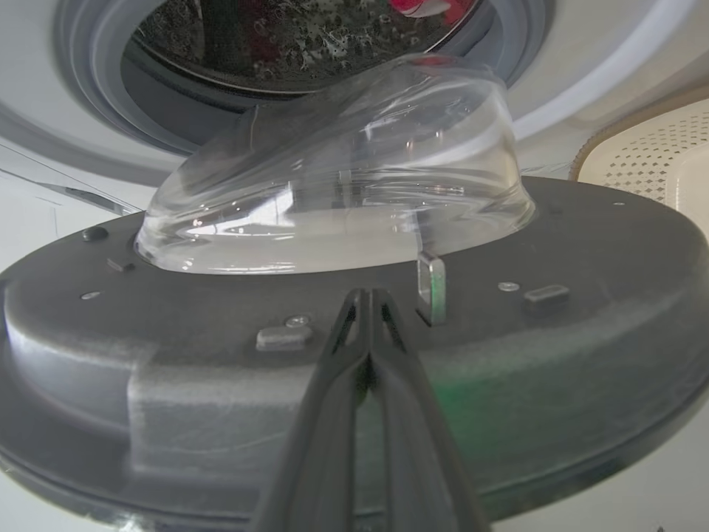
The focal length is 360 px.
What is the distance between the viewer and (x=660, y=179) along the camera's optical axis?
354 millimetres

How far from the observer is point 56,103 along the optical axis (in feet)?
0.74

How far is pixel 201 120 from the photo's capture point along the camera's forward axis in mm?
310

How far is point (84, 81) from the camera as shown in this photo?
8.41 inches

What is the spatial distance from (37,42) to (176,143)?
11.4cm

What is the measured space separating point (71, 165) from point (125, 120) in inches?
2.84

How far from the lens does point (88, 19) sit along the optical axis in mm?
173

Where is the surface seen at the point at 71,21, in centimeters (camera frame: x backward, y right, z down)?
(-17.3, -13.4, -11.5)

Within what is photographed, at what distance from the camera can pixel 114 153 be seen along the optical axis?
0.29 meters

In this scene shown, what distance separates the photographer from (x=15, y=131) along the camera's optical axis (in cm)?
24.0

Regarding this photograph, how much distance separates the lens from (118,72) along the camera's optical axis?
0.21 meters

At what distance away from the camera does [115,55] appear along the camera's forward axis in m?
0.20

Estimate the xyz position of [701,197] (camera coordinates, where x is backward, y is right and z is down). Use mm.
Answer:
(-358, 348, -69)

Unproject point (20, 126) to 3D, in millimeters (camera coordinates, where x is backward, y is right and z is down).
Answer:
(-239, -222, -93)
